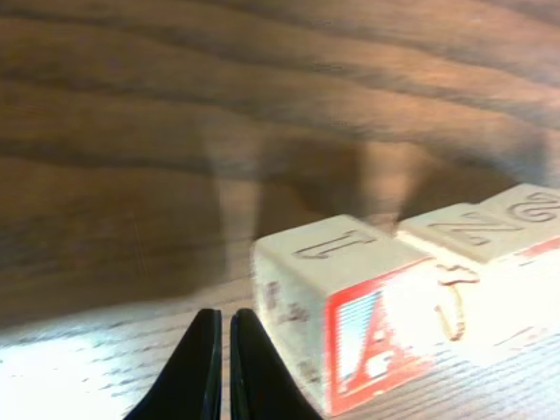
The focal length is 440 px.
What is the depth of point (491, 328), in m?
0.11
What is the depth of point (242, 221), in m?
0.11
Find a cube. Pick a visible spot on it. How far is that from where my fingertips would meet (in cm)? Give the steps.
Where the fingertips would meet: at (218, 332), depth: about 9.5 cm
Cube: at (345, 282), depth: about 8.7 cm
Ahead = object depth - fingertip depth = 8.7 - 9.5 = -0.8 cm
Right of the fingertips: about 2.5 cm
Down from the fingertips: about -1.3 cm
Distance = sqrt(ahead^2 + right^2 + down^2) = sqrt((-0.8)^2 + 2.5^2 + (-1.3)^2) = 2.9 cm
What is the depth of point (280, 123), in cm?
10.5
